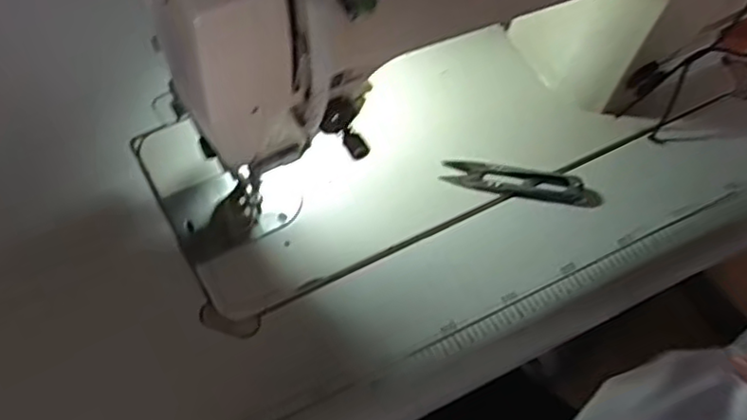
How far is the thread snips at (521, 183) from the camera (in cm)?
49.8
